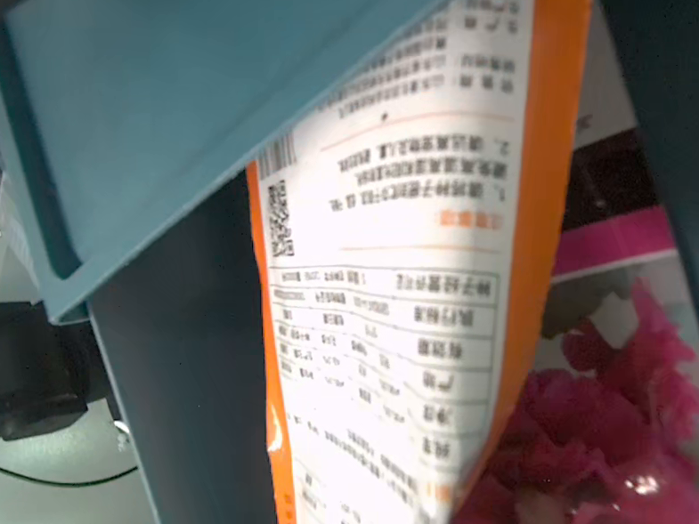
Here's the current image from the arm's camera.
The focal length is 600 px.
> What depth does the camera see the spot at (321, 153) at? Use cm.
10.3 cm
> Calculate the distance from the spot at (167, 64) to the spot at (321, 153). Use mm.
39 mm
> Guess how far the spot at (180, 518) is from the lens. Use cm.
16.9 cm
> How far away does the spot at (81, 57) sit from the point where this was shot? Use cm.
14.2 cm
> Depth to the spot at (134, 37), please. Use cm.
12.7 cm
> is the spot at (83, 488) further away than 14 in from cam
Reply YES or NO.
YES
